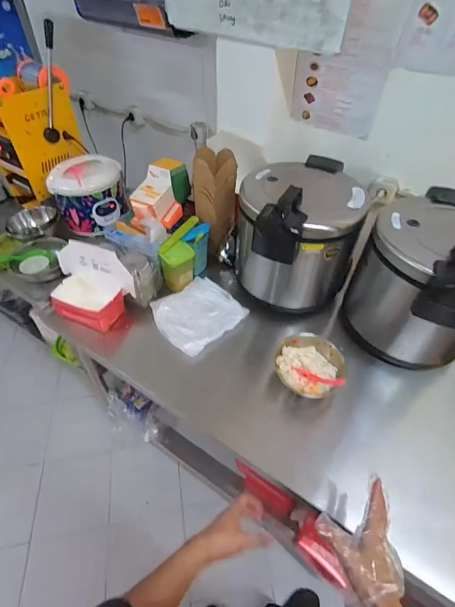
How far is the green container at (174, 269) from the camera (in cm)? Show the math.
Edges: (177, 241), (177, 292)
Real span ≈ 16.7 cm
Span in the image = 292 - 241 = 51 px
Focal length ≈ 330 px
Depth = focal length · real span / span in the image = 330 · 16.7 / 51 = 108.1 cm
